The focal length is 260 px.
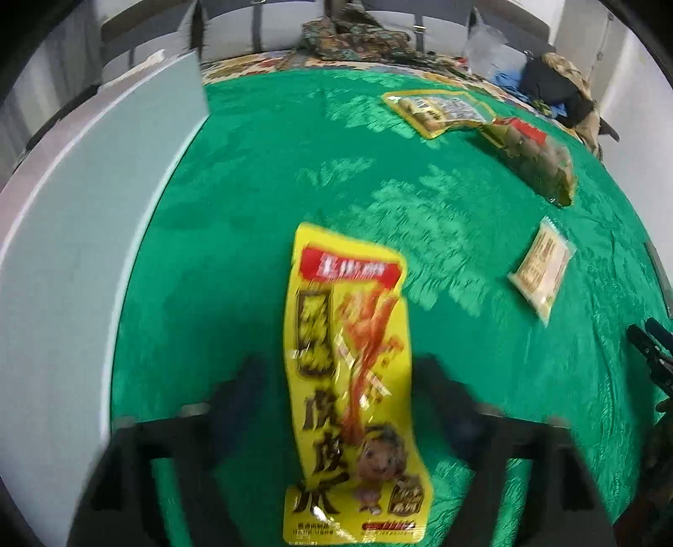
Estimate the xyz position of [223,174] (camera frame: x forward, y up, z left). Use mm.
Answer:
(184, 95, 96)

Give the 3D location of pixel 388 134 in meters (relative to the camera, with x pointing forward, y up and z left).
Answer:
(0.222, 0.154, -0.049)

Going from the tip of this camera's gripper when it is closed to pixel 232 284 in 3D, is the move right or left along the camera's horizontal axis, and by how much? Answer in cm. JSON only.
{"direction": "left", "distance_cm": 6.0}

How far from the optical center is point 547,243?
0.499 feet

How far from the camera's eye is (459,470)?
9.8 cm

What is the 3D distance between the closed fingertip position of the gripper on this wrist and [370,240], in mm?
73

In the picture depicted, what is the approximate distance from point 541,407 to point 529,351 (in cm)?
3.8

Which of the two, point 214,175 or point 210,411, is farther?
point 214,175

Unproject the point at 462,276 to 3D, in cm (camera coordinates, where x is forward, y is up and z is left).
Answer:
(15.0, 0.8, -7.7)

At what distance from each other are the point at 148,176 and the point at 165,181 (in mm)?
27

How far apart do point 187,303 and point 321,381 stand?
0.301 ft

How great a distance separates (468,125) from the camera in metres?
0.24

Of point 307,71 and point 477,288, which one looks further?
point 307,71

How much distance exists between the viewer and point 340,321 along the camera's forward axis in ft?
0.36

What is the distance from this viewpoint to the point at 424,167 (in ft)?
0.65

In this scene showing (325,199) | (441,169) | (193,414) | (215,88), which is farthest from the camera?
(215,88)

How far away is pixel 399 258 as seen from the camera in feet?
0.46

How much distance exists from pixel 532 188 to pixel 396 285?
22.6cm

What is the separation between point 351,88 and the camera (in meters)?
0.29

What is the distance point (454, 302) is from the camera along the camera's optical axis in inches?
5.56

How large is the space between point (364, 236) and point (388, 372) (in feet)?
0.28

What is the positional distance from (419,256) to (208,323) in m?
0.13

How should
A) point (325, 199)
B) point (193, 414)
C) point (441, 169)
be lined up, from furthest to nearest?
point (441, 169) → point (325, 199) → point (193, 414)

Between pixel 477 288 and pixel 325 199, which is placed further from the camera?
pixel 325 199

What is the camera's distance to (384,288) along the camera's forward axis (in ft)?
0.41

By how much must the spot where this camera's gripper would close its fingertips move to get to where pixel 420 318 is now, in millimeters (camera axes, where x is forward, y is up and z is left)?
(5, 19, -44)

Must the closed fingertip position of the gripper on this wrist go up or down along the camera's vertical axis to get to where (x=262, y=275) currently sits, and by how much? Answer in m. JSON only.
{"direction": "up", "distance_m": 0.043}
